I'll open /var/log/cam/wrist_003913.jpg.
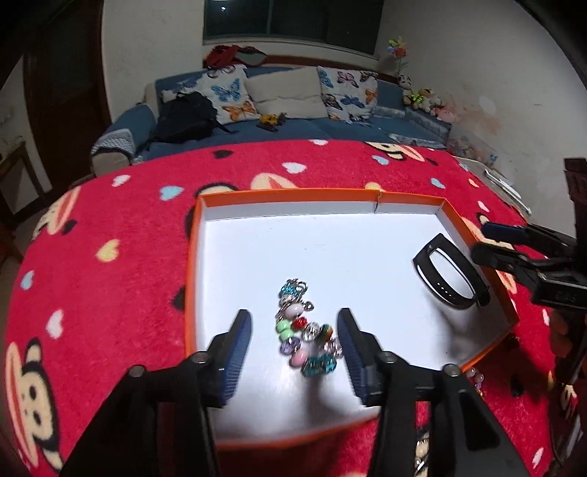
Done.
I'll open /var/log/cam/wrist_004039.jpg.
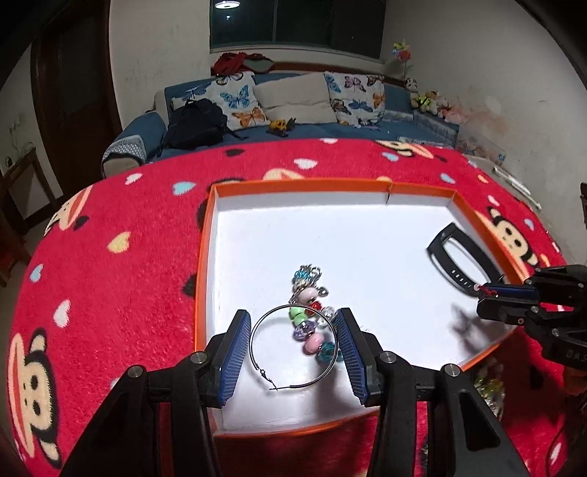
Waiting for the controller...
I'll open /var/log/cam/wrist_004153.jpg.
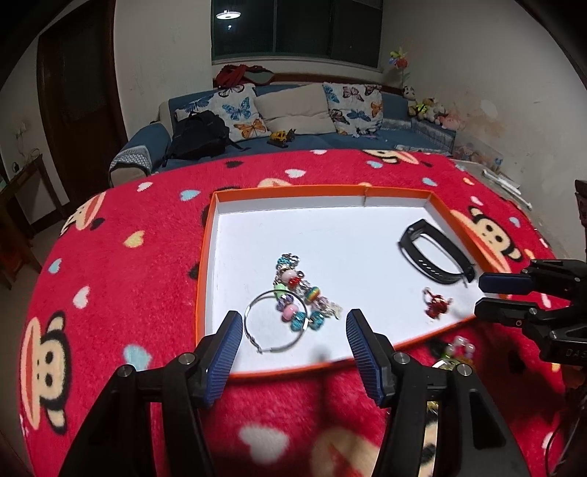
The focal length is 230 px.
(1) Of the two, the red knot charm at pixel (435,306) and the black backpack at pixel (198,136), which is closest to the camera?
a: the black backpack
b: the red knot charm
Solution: b
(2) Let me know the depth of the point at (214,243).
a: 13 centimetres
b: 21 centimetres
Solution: b
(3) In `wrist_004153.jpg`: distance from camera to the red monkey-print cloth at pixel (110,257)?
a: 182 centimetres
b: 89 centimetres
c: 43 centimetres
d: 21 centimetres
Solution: d
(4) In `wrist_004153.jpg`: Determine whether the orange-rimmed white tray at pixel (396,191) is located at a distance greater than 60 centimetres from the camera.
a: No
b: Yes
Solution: a
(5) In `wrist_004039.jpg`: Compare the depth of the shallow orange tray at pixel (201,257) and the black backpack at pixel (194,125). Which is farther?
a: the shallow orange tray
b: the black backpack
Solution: b
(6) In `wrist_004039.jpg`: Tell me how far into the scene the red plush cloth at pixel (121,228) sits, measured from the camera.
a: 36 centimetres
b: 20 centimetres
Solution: b
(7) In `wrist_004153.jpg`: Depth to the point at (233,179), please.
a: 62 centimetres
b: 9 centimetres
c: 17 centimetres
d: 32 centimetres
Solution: d
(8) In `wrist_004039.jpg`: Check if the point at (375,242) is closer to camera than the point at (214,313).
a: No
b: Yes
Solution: a
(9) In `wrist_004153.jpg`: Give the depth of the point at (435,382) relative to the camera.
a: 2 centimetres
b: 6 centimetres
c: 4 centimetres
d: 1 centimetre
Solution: b
